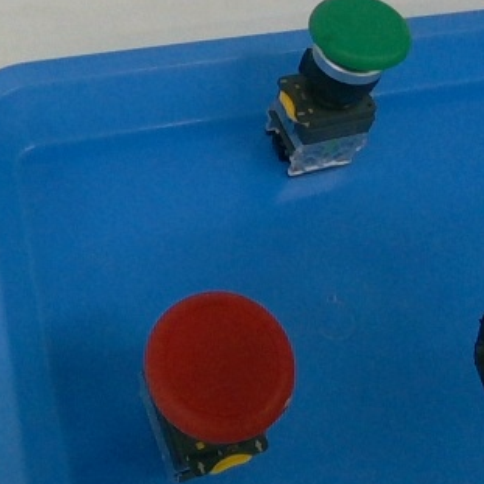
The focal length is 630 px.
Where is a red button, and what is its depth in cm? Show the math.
Location: (220, 364)
Opposite edges: (196, 294), (244, 439)
Size in pixels = √((244 - 196)² + (439 - 294)²) = 153 px
True size ≈ 3.7 cm
Depth = focal length × true size / size in pixels = 630 × 3.7 / 153 = 15.2 cm
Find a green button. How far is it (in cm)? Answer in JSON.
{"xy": [355, 36], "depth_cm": 22.8}
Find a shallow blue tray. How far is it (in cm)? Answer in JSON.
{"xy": [49, 277], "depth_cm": 24.7}
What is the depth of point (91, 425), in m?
0.22
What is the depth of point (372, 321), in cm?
25.2
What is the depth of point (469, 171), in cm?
30.1
